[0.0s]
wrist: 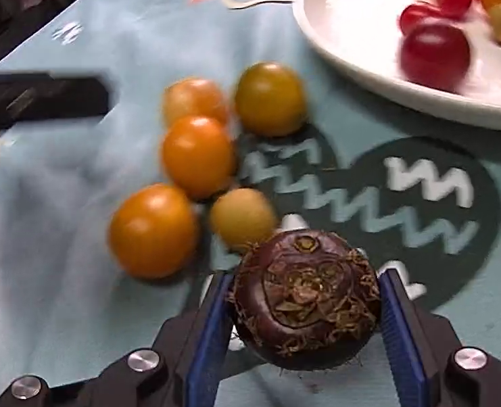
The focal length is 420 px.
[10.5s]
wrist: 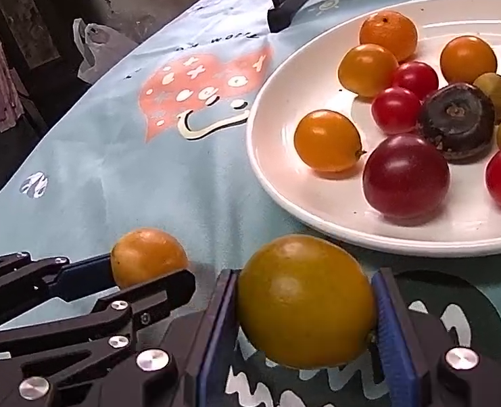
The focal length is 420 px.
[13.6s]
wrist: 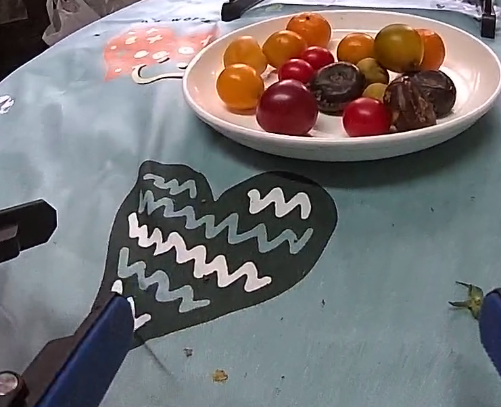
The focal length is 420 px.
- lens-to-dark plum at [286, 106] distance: 10.1 inches
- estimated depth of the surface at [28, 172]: 12.6 inches
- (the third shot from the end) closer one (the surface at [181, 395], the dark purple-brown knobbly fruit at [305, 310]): the surface at [181, 395]
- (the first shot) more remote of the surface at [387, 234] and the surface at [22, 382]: the surface at [387, 234]
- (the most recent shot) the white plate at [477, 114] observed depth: 8.7 inches
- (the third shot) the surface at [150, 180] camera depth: 11.1 inches
